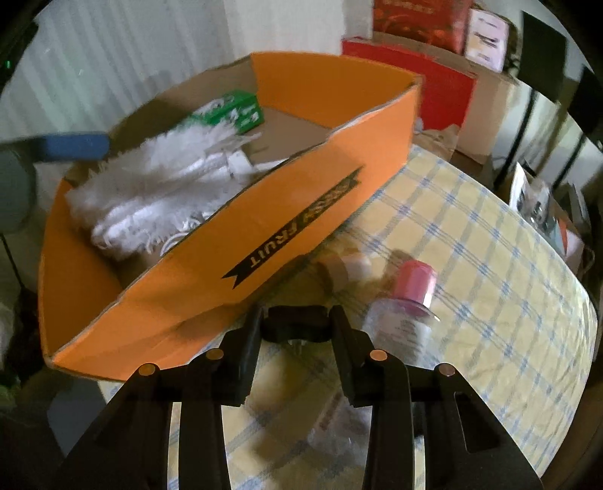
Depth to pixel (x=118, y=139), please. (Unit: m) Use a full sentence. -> Measured from the camera, pixel (x=118, y=139) is 0.196 m away.
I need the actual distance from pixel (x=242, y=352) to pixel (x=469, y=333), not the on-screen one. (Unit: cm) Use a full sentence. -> Measured in 3D, the distance from pixel (x=242, y=352) to pixel (x=469, y=333) is 15.2 cm.
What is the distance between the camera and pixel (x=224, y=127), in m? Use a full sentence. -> Along the camera's viewing axis, pixel (x=224, y=127) is 0.176 m out.
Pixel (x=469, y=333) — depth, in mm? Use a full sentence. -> The range from the camera to pixel (x=469, y=333) is 124 mm.
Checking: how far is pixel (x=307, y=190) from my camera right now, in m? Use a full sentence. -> In this image, the depth of pixel (x=307, y=190) is roughly 0.102 m.
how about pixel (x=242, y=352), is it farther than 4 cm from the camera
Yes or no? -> yes
